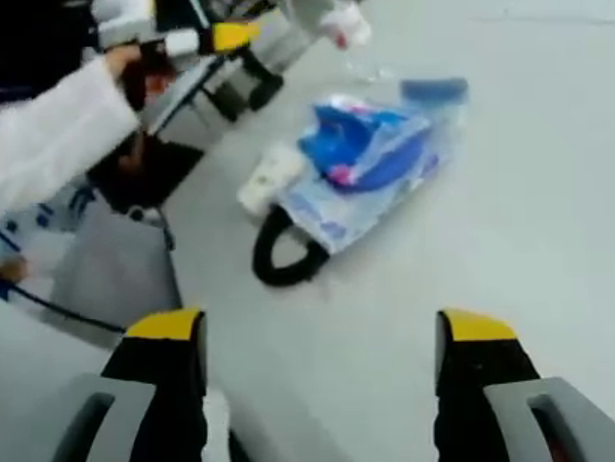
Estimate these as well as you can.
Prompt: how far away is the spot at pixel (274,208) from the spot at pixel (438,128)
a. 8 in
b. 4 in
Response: a. 8 in

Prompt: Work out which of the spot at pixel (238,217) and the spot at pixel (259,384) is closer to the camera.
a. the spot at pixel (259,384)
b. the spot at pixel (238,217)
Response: a. the spot at pixel (259,384)

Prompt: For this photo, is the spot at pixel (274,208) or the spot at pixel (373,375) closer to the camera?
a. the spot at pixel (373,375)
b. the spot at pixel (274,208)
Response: a. the spot at pixel (373,375)

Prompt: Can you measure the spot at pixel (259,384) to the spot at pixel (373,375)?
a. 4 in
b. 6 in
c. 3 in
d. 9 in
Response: a. 4 in

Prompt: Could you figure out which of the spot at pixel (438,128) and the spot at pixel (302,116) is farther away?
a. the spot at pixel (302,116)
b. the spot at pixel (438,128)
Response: a. the spot at pixel (302,116)

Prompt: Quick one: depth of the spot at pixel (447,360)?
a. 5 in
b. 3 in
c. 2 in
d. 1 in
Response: b. 3 in

